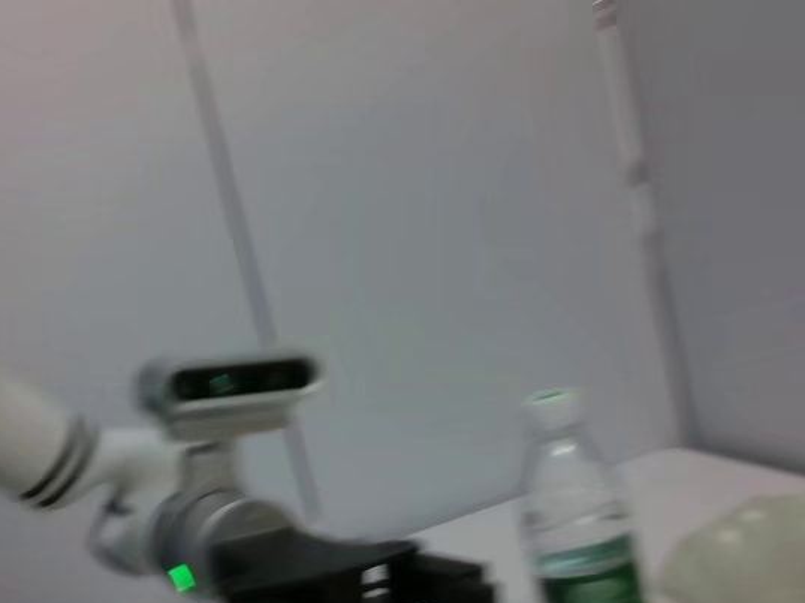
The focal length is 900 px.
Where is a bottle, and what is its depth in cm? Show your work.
Location: (576, 516)
Edge pixels: (531, 561), (633, 540)
Size in pixels = sqrt((633 - 531)**2 + (561 - 540)**2) = 104 px
True size ~ 5.6 cm
Distance from the camera = focal length * true size / size in pixels = 900 * 5.6 / 104 = 48.5 cm
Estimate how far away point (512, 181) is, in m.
0.90
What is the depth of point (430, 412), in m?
0.91
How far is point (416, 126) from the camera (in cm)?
88.1
